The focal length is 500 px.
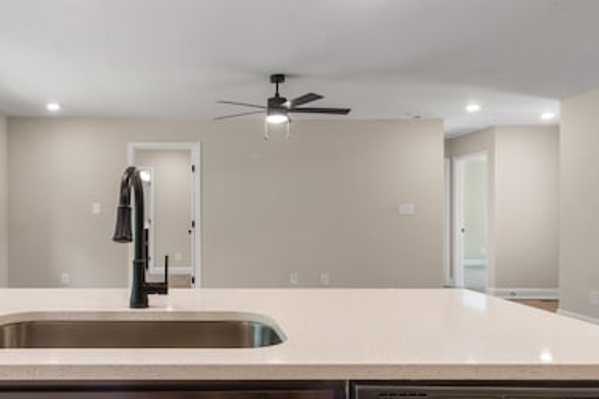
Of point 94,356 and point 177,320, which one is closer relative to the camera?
point 94,356

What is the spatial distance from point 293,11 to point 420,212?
4.22 meters

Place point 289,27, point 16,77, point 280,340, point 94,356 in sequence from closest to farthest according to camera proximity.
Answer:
point 94,356 < point 280,340 < point 289,27 < point 16,77

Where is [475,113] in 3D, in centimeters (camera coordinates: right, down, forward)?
(207, -102, 645)

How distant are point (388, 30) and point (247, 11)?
1.02 m

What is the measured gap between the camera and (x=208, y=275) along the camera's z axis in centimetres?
630

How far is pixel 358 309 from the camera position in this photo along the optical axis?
147cm

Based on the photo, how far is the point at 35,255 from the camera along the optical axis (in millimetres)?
5841

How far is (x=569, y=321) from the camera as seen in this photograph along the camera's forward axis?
136 cm

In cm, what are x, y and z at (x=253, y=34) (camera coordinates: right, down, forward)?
(-34, -114, 348)

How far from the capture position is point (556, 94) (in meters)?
5.54

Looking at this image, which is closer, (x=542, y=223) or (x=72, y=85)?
(x=72, y=85)

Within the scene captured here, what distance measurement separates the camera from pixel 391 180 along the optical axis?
267 inches

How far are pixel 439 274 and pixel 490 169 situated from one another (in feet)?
5.63

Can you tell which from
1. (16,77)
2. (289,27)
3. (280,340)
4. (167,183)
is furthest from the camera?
(167,183)

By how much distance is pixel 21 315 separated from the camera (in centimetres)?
129

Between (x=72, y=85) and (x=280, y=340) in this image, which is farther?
(x=72, y=85)

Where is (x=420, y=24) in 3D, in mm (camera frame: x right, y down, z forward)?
(759, -1132, 3464)

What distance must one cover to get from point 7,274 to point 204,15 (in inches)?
180

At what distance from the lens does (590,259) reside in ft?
18.0

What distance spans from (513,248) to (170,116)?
194 inches

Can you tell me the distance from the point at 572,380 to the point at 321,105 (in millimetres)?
4983

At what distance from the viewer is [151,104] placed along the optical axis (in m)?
5.41
